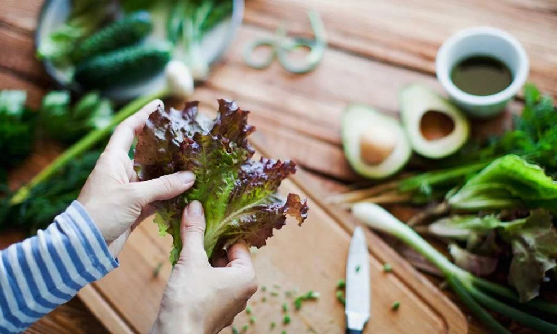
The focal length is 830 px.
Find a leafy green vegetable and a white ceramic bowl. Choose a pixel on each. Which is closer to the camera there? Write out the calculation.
Leafy green vegetable: pixel (216, 176), depth: about 80.7 cm
White ceramic bowl: pixel (482, 48), depth: about 95.5 cm
Depths: 80.7 < 95.5
Closer: leafy green vegetable
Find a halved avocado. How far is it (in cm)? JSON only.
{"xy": [374, 142], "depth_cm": 93.6}
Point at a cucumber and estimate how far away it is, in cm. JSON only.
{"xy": [122, 65], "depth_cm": 101.5}
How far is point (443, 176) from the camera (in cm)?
94.4
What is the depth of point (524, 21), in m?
1.027
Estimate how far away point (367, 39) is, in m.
1.052
